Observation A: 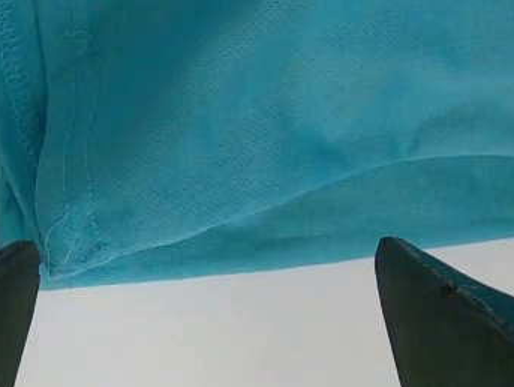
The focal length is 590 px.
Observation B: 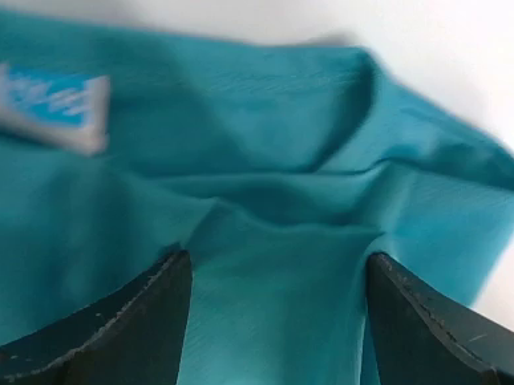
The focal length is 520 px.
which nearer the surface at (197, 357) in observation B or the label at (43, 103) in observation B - The label at (43, 103) in observation B.
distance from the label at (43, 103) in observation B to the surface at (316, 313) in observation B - 3.9 inches.
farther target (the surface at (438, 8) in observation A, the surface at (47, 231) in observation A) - The surface at (438, 8) in observation A.
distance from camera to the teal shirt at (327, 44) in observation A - 7.7 inches.
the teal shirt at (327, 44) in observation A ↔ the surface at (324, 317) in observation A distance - 5.5 inches.
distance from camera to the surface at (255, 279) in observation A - 10.2 inches.
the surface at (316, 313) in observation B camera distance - 6.4 inches.
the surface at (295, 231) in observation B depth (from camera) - 6.0 inches.
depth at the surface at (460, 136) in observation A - 9.5 inches.
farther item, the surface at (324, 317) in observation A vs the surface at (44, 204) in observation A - The surface at (324, 317) in observation A.
